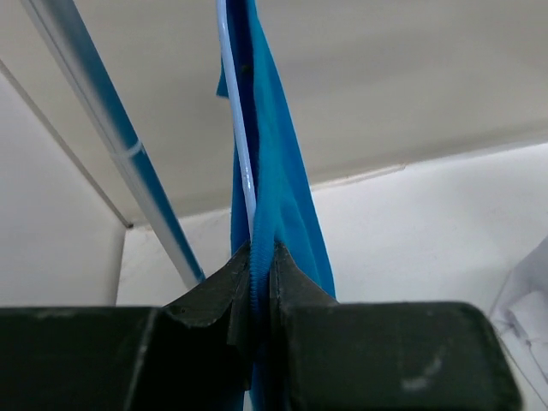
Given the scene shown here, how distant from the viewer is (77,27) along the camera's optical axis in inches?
6.30

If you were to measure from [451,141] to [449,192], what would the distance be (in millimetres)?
127

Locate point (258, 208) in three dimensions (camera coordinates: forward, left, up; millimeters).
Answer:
(126, 7, 1)

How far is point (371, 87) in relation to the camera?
59.9 centimetres

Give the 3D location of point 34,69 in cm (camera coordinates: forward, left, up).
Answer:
(48.6, 35.5, 20.6)

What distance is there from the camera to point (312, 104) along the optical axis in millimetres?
606

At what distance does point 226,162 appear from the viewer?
2.211ft

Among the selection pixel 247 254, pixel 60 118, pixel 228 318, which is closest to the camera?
pixel 228 318

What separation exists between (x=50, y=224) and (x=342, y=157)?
21.50 inches

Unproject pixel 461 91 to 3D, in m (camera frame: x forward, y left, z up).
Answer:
(0.636, -0.356, 0.228)

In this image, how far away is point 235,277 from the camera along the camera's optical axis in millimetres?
98

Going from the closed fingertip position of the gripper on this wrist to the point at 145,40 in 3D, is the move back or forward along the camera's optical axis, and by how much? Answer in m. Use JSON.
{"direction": "forward", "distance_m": 0.331}

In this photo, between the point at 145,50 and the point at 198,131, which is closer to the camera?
the point at 145,50

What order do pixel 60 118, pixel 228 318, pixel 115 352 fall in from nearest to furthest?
1. pixel 115 352
2. pixel 228 318
3. pixel 60 118

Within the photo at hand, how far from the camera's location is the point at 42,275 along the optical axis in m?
0.47

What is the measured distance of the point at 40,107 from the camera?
0.53 metres

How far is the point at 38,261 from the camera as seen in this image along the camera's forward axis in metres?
0.46

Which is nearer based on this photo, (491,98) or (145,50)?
(145,50)

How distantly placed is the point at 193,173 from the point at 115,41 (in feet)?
0.89

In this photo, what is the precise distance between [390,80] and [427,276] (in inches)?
13.89

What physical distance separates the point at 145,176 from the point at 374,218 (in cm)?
52.7

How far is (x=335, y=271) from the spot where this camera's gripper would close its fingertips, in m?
0.48

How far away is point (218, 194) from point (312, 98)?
0.29 meters

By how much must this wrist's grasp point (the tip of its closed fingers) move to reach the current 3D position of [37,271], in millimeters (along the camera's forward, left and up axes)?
(308, 324, -68)

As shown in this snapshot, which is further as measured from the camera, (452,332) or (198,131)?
(198,131)

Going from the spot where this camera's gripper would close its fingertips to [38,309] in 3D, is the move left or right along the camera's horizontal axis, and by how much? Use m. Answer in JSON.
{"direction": "left", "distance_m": 0.018}

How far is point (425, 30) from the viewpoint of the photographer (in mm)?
534
